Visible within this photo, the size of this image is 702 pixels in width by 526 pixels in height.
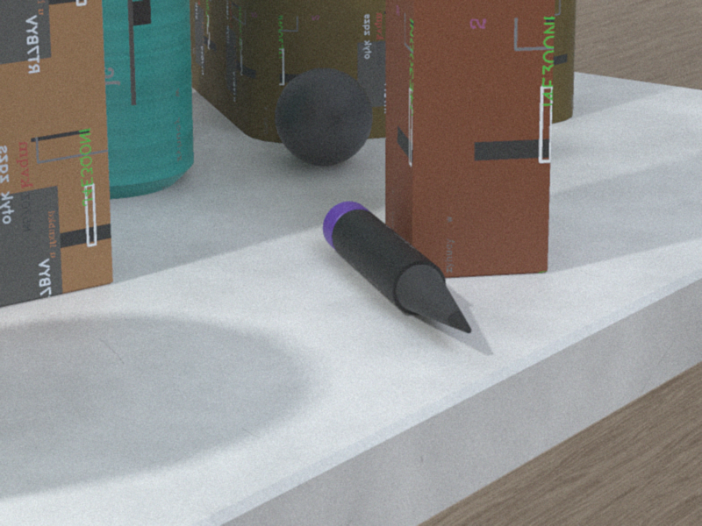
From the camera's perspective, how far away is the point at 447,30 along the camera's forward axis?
0.557 metres

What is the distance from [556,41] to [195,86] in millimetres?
153

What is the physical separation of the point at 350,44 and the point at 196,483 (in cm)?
31.1

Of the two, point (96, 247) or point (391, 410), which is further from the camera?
point (96, 247)

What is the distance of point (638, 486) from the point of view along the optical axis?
2022mm

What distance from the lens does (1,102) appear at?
21.27 inches

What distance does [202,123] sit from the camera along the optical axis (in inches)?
29.98

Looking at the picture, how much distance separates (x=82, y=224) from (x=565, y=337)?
13.8cm

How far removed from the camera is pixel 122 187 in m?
0.655

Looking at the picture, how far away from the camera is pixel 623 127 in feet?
2.469

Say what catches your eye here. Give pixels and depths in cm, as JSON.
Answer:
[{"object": "marker", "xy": [391, 264], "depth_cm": 54.9}]

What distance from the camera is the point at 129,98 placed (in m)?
0.647

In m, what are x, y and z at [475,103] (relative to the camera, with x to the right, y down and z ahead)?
(0.034, -0.044, 0.564)

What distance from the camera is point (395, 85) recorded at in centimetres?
58.8

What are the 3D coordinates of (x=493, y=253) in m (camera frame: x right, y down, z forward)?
(0.040, -0.003, 0.578)

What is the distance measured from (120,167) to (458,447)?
200 millimetres

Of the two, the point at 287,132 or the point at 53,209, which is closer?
the point at 53,209

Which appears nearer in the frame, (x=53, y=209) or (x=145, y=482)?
(x=145, y=482)
